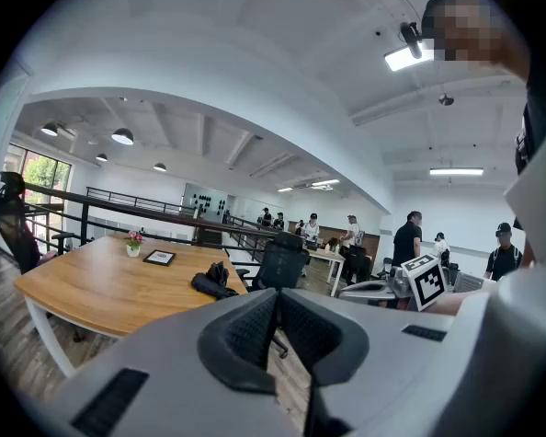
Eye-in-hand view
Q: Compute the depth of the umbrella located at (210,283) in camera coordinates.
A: 0.53m
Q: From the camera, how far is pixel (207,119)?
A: 3.27m
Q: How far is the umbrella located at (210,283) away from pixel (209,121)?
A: 4.53m
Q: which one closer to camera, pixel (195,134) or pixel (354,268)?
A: Pixel (354,268)
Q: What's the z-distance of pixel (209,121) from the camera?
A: 3.40m
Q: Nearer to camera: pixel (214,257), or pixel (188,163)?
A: Pixel (214,257)
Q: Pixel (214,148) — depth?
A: 4.91m
